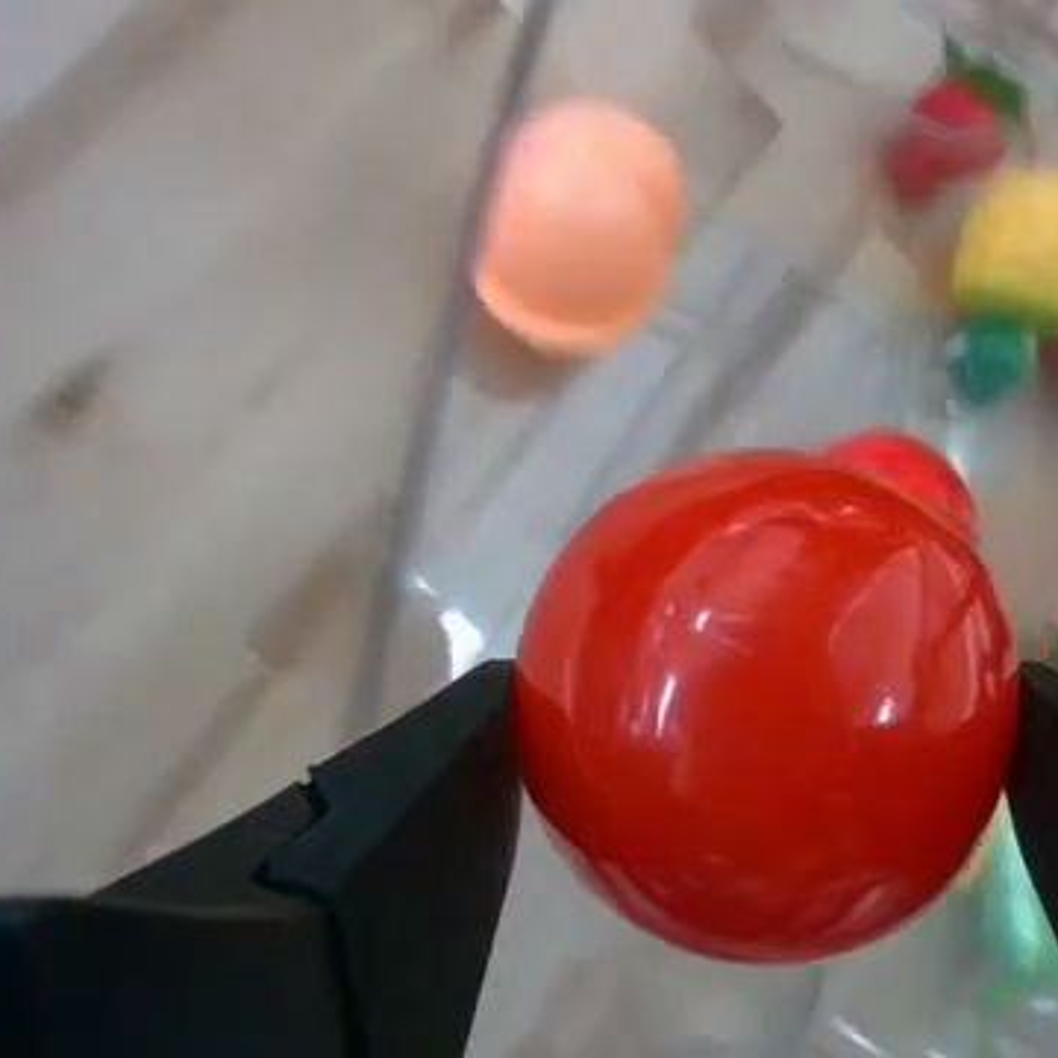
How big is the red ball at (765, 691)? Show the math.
True size: about 4.9 cm
Edges: (765, 454), (765, 959)
Size in pixels = 959 - 454 = 505 px
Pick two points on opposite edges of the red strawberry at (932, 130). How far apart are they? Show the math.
True size: about 2.8 cm
Edges: (917, 100), (956, 179)
Size in pixels = sqrt((956 - 917)^2 + (179 - 100)^2) = 88 px
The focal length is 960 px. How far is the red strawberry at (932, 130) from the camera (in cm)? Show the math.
Distance from the camera = focal length * true size / size in pixels = 960 * 2.8 / 88 = 30.5 cm
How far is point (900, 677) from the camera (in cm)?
8.6
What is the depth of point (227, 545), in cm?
21.7
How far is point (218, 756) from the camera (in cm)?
21.1
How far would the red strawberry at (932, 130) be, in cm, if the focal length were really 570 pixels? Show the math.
Distance from the camera = focal length * true size / size in pixels = 570 * 2.8 / 88 = 18.1 cm
